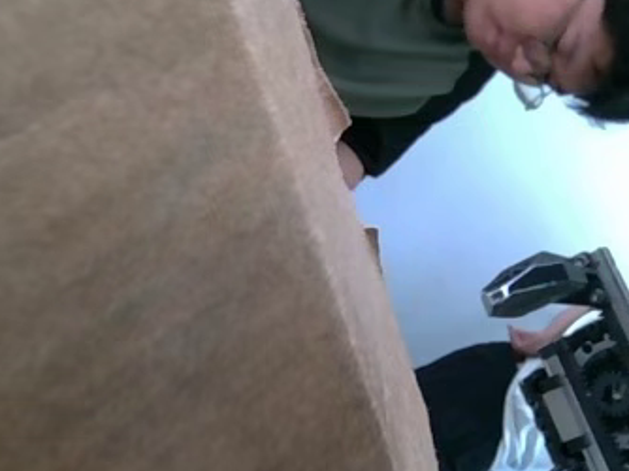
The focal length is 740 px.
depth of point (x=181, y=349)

That's 5.8 cm.

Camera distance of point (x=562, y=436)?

Close to 24.1 cm.

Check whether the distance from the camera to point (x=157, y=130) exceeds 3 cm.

yep

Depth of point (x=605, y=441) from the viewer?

Depth: 23.0 cm.

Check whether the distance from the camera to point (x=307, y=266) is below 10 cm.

yep

